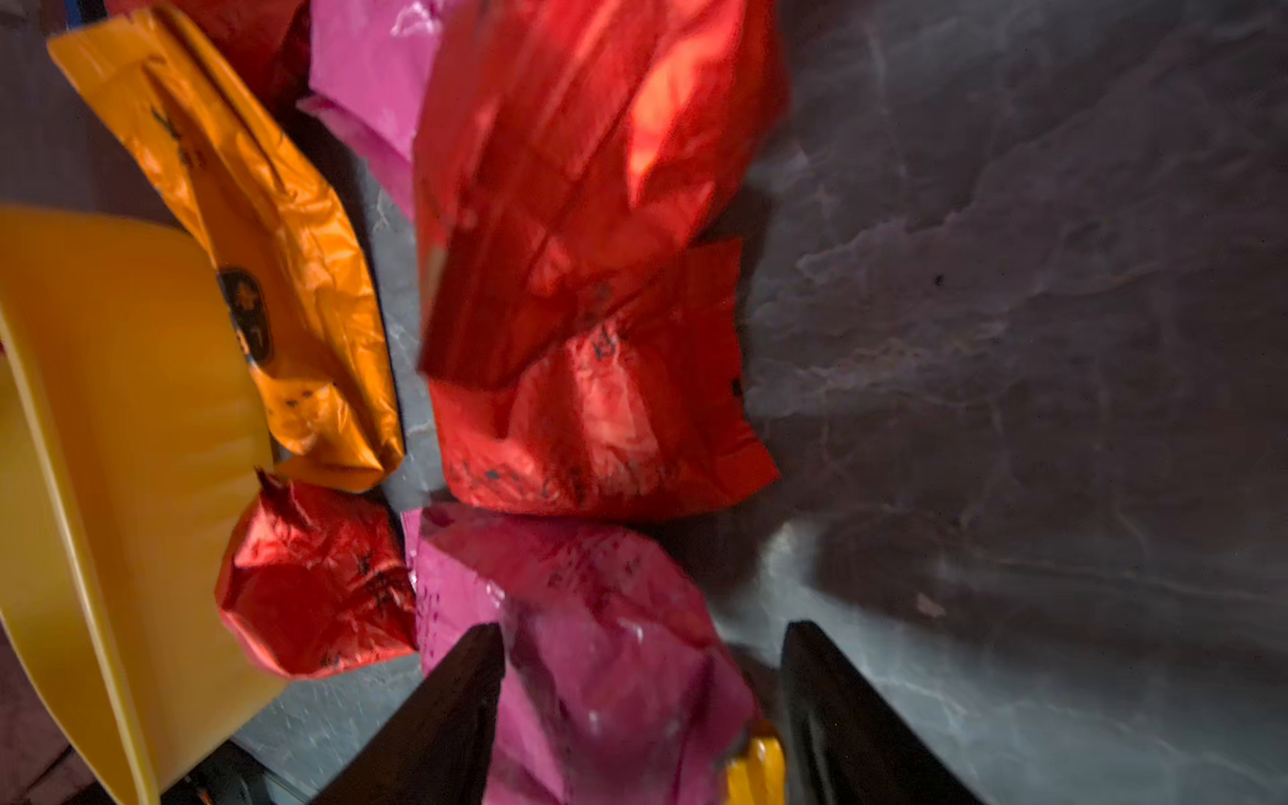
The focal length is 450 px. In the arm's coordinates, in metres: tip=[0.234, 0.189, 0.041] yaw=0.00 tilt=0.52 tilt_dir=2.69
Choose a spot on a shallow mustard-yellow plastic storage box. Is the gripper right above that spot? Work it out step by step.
Shallow mustard-yellow plastic storage box: pixel (131, 414)
Going straight down, the gripper lands at: (638, 656)
Gap right in the image ≈ -0.179 m
Gap up in the image ≈ 0.030 m
Image right, in the arm's axes = (cos(yaw), sin(yaw)) = (cos(0.00), sin(0.00)) = (1.000, 0.000)
Image up, in the arm's axes = (-sin(yaw), cos(yaw)) = (0.000, 1.000)
Move = gap right × image right + gap up × image up = -0.179 × (1.000, 0.000) + 0.030 × (0.000, 1.000) = (-0.179, 0.030) m
Goal = tip + move = (0.234, 0.189) + (-0.179, 0.030) = (0.055, 0.219) m
Distance to move = √((-0.179)² + 0.030²) = 0.181 m
Lined up (within 0.02 m)? 0.181 ≥ 0.02, so no
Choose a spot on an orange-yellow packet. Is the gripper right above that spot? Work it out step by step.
Orange-yellow packet: pixel (145, 68)
Going straight down, the gripper lands at: (638, 656)
Gap right in the image ≈ -0.129 m
Gap up in the image ≈ 0.118 m
Image right, in the arm's axes = (cos(yaw), sin(yaw)) = (cos(0.00), sin(0.00)) = (1.000, 0.000)
Image up, in the arm's axes = (-sin(yaw), cos(yaw)) = (0.000, 1.000)
Move = gap right × image right + gap up × image up = -0.129 × (1.000, 0.000) + 0.118 × (0.000, 1.000) = (-0.129, 0.118) m
Goal = tip + move = (0.234, 0.189) + (-0.129, 0.118) = (0.105, 0.307) m
Distance to move = √((-0.129)² + 0.118²) = 0.175 m
Lined up (within 0.02 m)? 0.175 ≥ 0.02, so no
